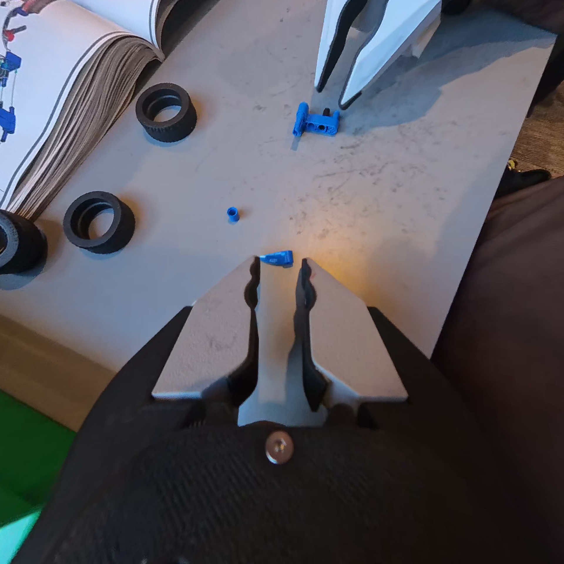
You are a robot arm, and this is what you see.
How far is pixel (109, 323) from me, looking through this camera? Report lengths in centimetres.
16.1 centimetres
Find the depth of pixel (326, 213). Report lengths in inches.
6.6 inches
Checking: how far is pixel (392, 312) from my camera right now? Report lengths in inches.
6.0 inches
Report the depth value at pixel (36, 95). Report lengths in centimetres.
16.6 centimetres
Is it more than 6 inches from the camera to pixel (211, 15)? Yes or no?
yes
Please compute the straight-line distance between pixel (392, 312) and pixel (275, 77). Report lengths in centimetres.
20.8 centimetres
